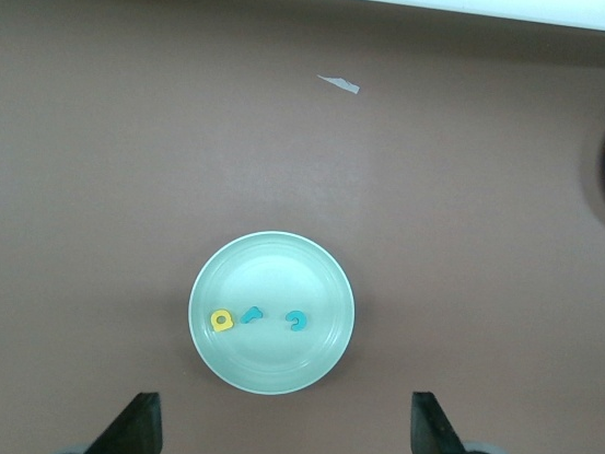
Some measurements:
[request] How far back from the lens is pixel (550,205) in meters? No need to be exact.
[reply] 0.55 m
[request] how far between pixel (550,205) and pixel (430,21)
I need it in meters. No need to be exact.
[reply] 0.29 m
[request] Can you tell how far pixel (68,66) is from the camera in meters? No need to be exact.
[reply] 0.52 m
